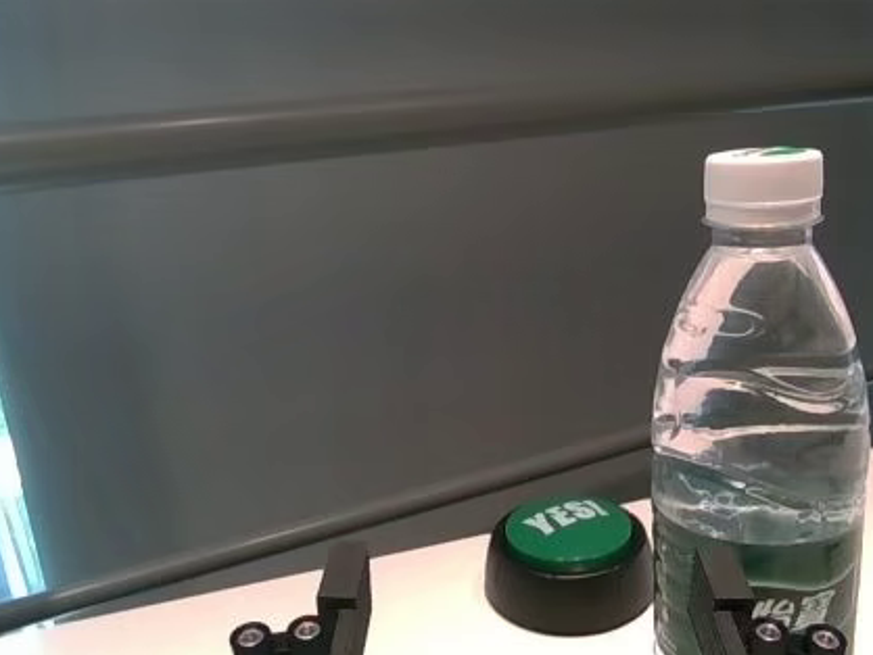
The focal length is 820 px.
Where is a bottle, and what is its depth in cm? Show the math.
Pixel: (761, 418)
Edges: (652, 445), (867, 445)
Size in the image = 867 - 652 = 215 px
Physical size: about 5.9 cm
Depth = focal length * physical size / size in the image = 820 * 5.9 / 215 = 22.5 cm
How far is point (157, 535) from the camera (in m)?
0.913
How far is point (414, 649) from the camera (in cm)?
38.3
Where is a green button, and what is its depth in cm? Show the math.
Pixel: (558, 535)
Edges: (506, 536), (629, 536)
Size in the image = 629 - 506 = 123 px
Physical size: about 6.0 cm
Depth = focal length * physical size / size in the image = 820 * 6.0 / 123 = 40.0 cm
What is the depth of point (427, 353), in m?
0.977
